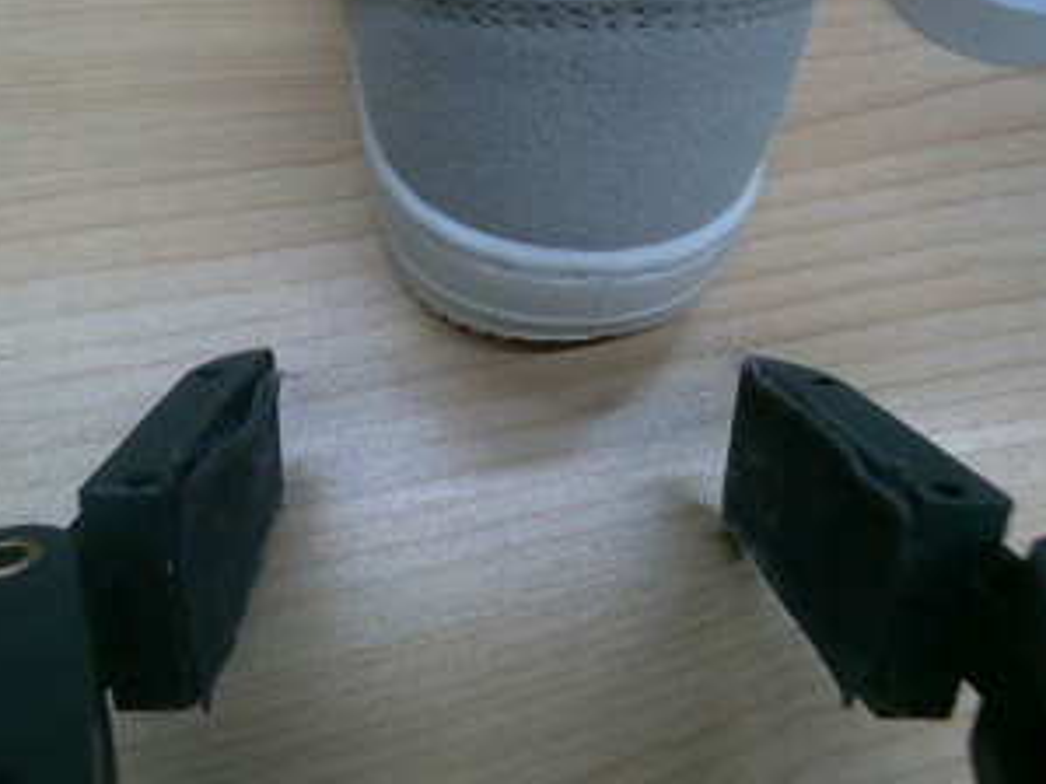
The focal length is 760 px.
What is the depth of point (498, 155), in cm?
9.1
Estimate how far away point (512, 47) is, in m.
0.081
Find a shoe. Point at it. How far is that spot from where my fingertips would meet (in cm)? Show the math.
Where the fingertips would meet: pixel (502, 407), depth ≈ 11.2 cm
Shoe: pixel (575, 78), depth ≈ 8.2 cm
Ahead = object depth − fingertip depth = 8.2 − 11.2 = -3.0 cm
Right of the fingertips ≈ 0.5 cm
Down from the fingertips ≈ -3.8 cm
Total distance = √(ahead² + right² + down²) = √((-3.0)² + 0.5² + (-3.8)²) = 4.9 cm
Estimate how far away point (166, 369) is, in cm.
11.6
